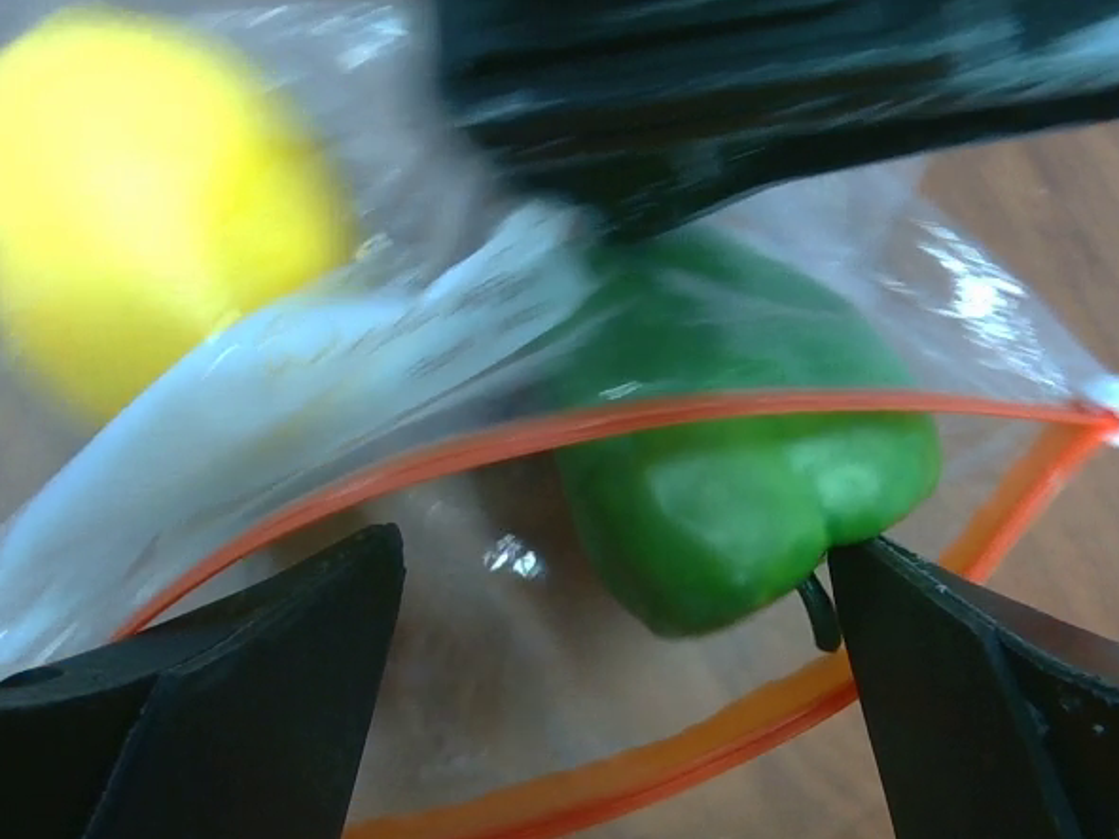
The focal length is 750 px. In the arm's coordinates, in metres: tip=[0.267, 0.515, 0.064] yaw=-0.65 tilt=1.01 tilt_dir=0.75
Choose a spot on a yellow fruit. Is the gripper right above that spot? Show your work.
Yellow fruit: pixel (142, 192)
Spot straight below the gripper: (614, 538)
Offset right in the picture ≈ -0.082 m
Offset up in the picture ≈ 0.053 m
Picture right, in the arm's axes = (cos(yaw), sin(yaw)) = (cos(-0.65), sin(-0.65)) = (0.796, -0.605)
Picture up, in the arm's axes = (-sin(yaw), cos(yaw)) = (0.605, 0.796)
Move = offset right × picture right + offset up × picture up = -0.082 × (0.796, -0.605) + 0.053 × (0.605, 0.796) = (-0.033, 0.092) m
Target = tip + move = (0.267, 0.515) + (-0.033, 0.092) = (0.234, 0.607) m
Length of the move = √((-0.033)² + 0.092²) = 0.098 m
Lined up (within 0.02 m)? 0.098 ≥ 0.02, so no
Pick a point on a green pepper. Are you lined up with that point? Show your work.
Green pepper: pixel (739, 476)
Spot straight below the gripper: (614, 538)
Offset right in the picture ≈ 0.013 m
Offset up in the picture ≈ 0.010 m
Picture right, in the arm's axes = (cos(yaw), sin(yaw)) = (cos(-0.65), sin(-0.65)) = (0.796, -0.605)
Picture up, in the arm's axes = (-sin(yaw), cos(yaw)) = (0.605, 0.796)
Move = offset right × picture right + offset up × picture up = 0.013 × (0.796, -0.605) + 0.010 × (0.605, 0.796) = (0.016, 0.000) m
Target = tip + move = (0.267, 0.515) + (0.016, 0.000) = (0.283, 0.515) m
Length of the move = √(0.016² + 0.000²) = 0.016 m
Lined up (within 0.02 m)? 0.016 < 0.02, so yes
